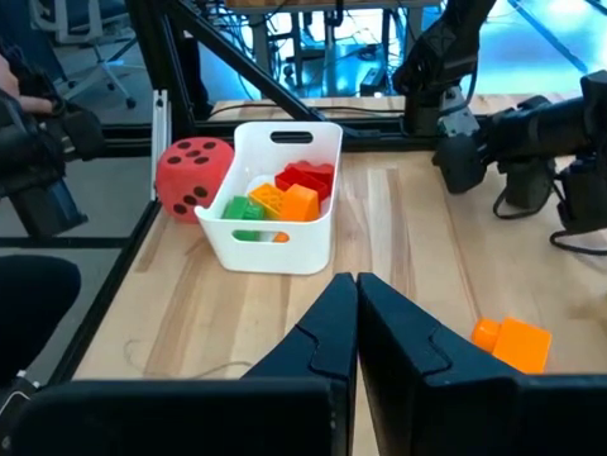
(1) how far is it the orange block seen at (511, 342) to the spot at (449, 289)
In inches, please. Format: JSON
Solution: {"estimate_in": 4}
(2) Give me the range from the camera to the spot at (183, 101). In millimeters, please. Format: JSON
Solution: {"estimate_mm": 586}
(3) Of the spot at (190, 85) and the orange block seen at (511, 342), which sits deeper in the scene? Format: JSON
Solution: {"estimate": "spot at (190, 85)"}
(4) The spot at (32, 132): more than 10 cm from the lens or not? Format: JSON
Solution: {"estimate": true}
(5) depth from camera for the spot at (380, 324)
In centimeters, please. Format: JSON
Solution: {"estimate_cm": 8}
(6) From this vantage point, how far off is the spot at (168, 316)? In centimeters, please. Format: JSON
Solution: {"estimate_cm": 42}
